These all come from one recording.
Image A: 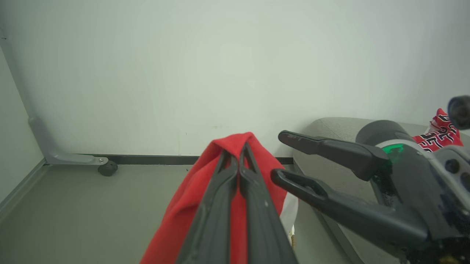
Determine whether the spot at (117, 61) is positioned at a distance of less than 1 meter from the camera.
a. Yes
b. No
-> a. Yes
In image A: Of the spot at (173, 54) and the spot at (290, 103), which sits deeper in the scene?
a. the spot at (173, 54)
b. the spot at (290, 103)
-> b. the spot at (290, 103)
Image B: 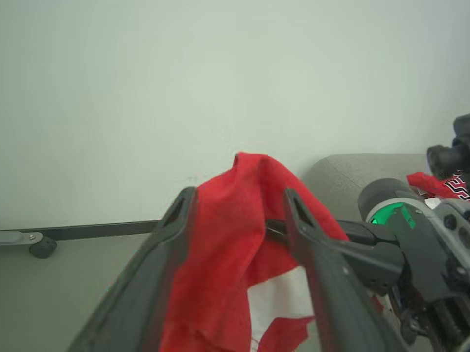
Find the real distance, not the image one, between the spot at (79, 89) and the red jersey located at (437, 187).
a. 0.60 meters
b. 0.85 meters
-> b. 0.85 meters
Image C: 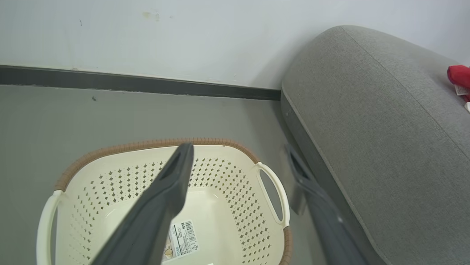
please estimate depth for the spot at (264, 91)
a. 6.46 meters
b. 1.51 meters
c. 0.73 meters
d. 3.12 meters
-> c. 0.73 meters
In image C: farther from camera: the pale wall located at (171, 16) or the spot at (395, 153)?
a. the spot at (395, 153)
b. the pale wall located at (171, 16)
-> b. the pale wall located at (171, 16)
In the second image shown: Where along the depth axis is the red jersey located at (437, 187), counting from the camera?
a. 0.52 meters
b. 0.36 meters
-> a. 0.52 meters
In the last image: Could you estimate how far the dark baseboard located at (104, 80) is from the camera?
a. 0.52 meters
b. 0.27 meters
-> a. 0.52 meters
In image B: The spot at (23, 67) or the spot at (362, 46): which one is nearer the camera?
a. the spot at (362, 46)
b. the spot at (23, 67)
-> b. the spot at (23, 67)
